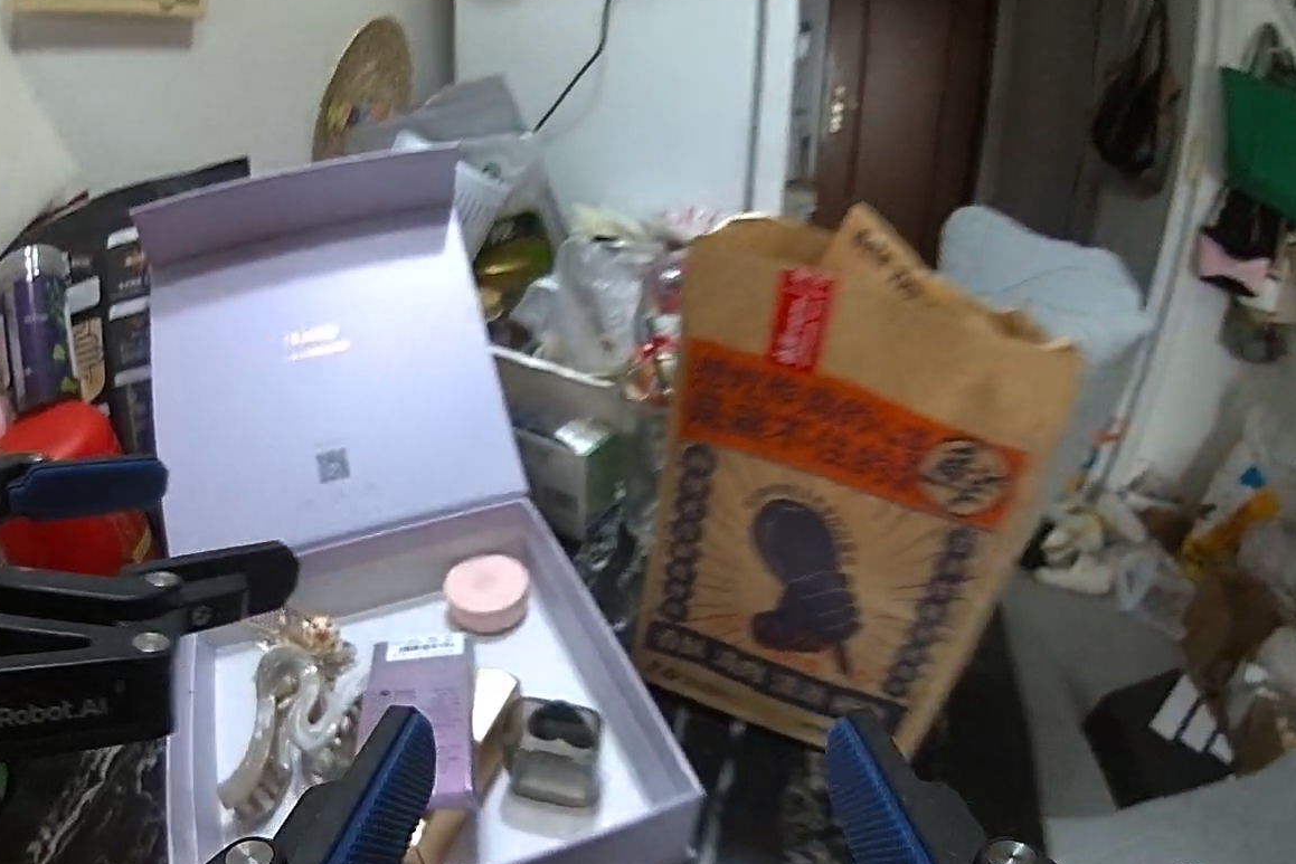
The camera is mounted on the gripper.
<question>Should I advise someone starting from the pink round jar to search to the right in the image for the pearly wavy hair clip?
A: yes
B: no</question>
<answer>B</answer>
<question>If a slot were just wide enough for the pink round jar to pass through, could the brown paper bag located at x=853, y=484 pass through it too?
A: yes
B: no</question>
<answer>B</answer>
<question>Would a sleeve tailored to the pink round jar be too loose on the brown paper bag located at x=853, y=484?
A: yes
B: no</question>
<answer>B</answer>
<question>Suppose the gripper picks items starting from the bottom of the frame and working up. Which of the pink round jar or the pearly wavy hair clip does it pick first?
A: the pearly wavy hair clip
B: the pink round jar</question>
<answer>A</answer>
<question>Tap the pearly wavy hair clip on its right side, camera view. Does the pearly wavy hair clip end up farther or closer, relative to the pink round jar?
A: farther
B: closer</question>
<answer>A</answer>
